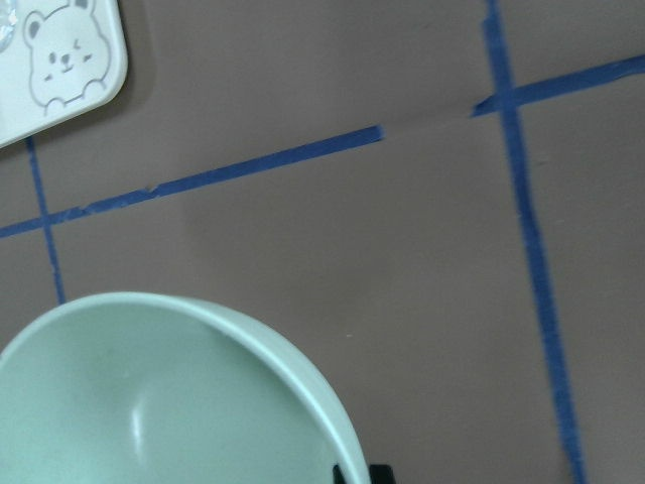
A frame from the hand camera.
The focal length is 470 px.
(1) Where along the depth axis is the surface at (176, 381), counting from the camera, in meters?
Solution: 0.190
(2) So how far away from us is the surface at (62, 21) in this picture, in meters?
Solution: 0.388
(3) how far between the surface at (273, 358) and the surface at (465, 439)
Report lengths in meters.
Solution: 0.173
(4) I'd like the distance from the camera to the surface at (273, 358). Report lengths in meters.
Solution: 0.171
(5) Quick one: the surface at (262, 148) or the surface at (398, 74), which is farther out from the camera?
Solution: surface at (262, 148)
